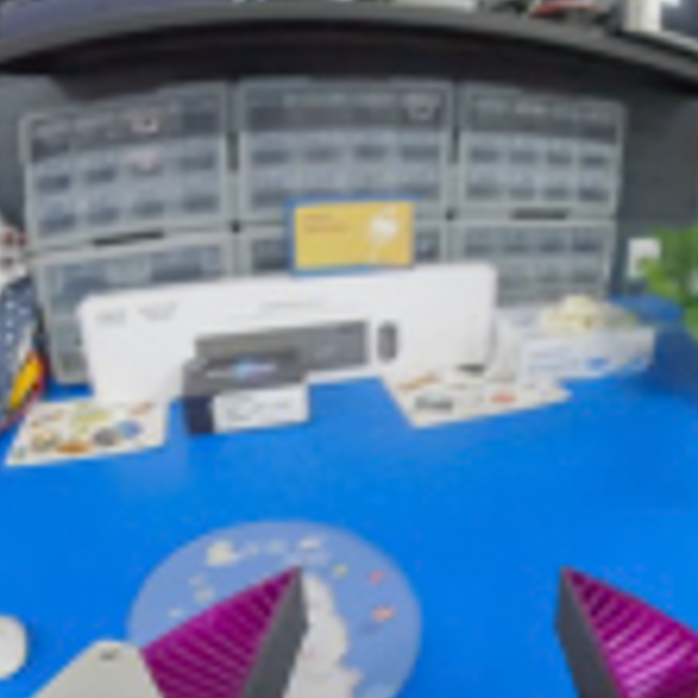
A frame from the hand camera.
- Which object has the greater depth, the spot at (669, 191) or the spot at (9, 361)?
- the spot at (669, 191)
- At what distance from the camera does the spot at (644, 154) appear in cm?
- 89.5 cm
- Check which of the spot at (411, 267) and the spot at (393, 462) is farther from the camera.
- the spot at (411, 267)
- What depth does the camera see the spot at (53, 393) at in cm?
- 70.4 cm
